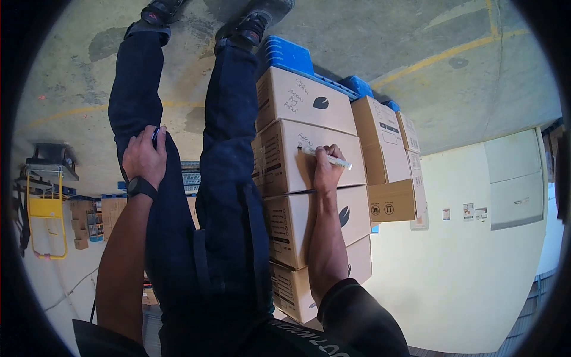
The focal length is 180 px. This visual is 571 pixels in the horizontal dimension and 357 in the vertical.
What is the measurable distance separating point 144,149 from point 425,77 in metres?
1.23

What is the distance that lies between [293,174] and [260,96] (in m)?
0.27

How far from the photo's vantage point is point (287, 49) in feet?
1.64

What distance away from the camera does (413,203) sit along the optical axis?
0.84 metres

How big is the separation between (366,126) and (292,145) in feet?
1.34

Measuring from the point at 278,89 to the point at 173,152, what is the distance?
31.4cm

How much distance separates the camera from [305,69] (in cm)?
53.4

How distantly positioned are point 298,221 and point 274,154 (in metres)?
0.18

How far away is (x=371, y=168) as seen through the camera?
0.67m

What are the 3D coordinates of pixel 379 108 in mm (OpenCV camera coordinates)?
(408, -313, 726)

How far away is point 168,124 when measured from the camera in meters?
0.99

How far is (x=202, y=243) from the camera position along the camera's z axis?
308mm

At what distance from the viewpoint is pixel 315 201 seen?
0.45 meters

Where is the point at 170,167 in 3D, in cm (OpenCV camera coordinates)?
(-25.7, -2.1, 33.1)

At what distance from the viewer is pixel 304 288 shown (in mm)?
407

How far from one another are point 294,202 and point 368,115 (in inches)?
20.02

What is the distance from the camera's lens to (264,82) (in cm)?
48.7

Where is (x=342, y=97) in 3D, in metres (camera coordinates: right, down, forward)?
(0.202, -0.309, 0.645)
